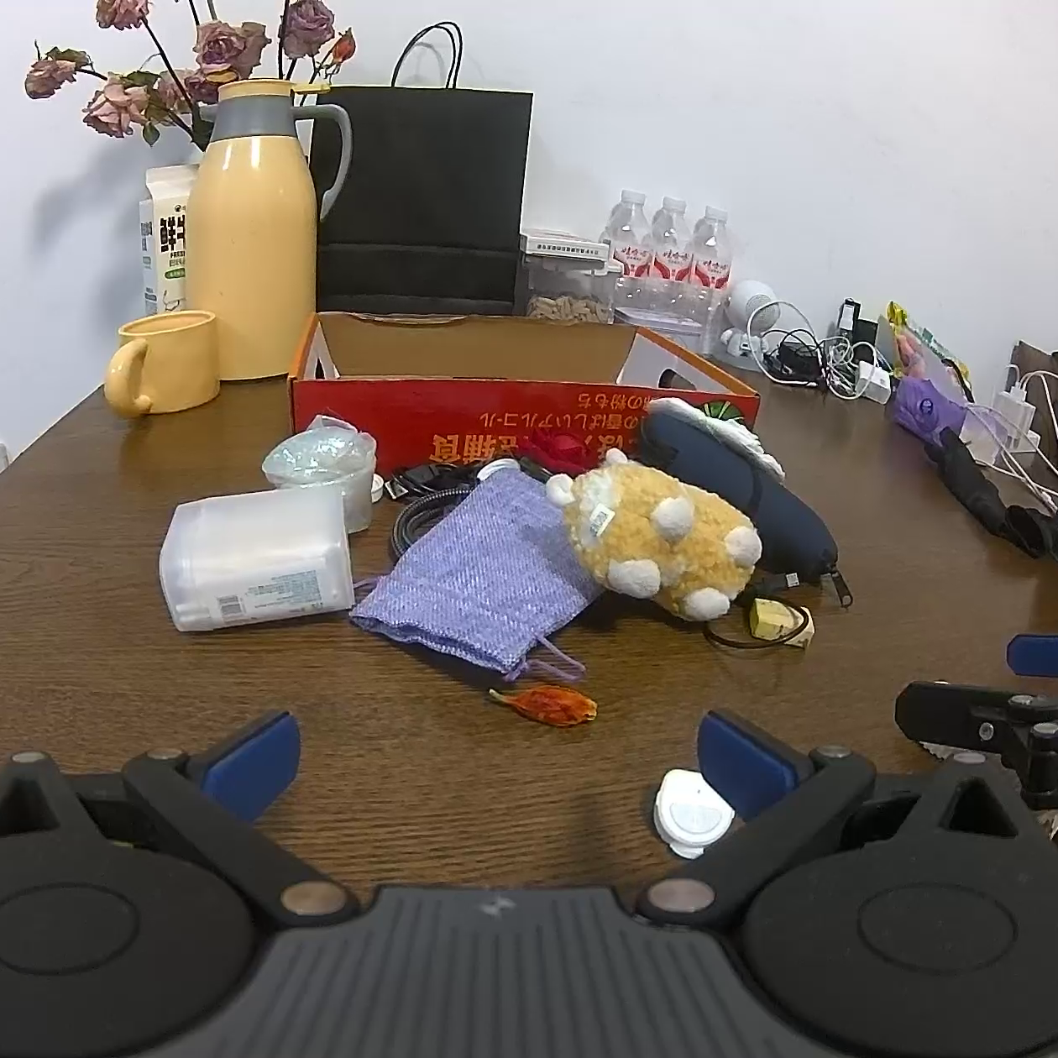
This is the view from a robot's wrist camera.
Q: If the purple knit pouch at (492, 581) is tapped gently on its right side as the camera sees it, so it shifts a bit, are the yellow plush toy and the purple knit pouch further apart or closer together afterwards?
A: further apart
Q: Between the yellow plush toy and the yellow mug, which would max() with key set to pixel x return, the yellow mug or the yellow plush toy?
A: the yellow plush toy
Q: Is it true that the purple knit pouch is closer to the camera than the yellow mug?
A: yes
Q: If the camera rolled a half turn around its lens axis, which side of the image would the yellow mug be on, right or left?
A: right
